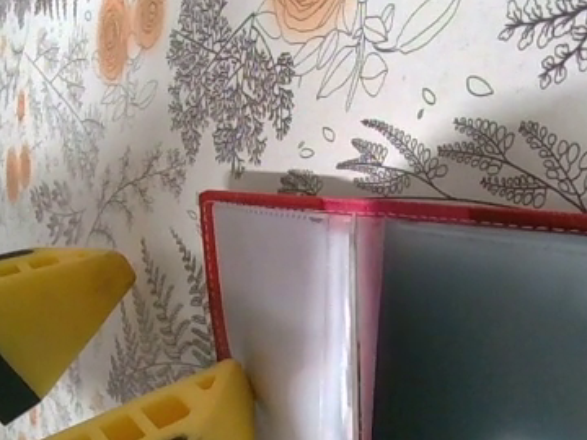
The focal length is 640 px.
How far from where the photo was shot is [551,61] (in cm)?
10.8

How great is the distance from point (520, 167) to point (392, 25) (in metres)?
0.048

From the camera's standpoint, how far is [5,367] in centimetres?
24.0

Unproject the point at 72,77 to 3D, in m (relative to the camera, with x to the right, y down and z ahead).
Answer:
(-0.112, -0.072, 0.340)

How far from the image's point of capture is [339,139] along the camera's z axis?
0.157 m

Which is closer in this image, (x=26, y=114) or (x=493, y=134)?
(x=493, y=134)

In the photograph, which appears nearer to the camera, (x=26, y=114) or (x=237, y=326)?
(x=237, y=326)

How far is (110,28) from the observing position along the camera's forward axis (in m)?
0.292

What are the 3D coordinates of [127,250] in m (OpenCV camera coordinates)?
(-0.070, 0.013, 0.280)

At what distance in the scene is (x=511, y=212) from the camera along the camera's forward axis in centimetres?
11.1

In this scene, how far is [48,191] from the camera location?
0.384 m

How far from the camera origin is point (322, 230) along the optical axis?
15.7cm

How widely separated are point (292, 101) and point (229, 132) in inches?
1.39

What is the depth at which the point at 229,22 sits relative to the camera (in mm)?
203

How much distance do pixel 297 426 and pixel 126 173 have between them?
15.1 cm

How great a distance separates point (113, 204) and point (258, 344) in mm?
135

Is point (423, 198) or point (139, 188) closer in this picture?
point (423, 198)

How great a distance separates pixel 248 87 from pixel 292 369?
3.28 inches

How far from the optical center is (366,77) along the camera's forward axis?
0.149m

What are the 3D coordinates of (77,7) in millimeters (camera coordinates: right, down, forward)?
(-105, -103, 329)

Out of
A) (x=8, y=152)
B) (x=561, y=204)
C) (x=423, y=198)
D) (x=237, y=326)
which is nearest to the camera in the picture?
(x=561, y=204)

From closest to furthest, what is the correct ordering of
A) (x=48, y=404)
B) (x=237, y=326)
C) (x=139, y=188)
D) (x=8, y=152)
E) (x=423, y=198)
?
(x=423, y=198), (x=237, y=326), (x=139, y=188), (x=48, y=404), (x=8, y=152)

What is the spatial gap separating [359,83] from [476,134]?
39 mm
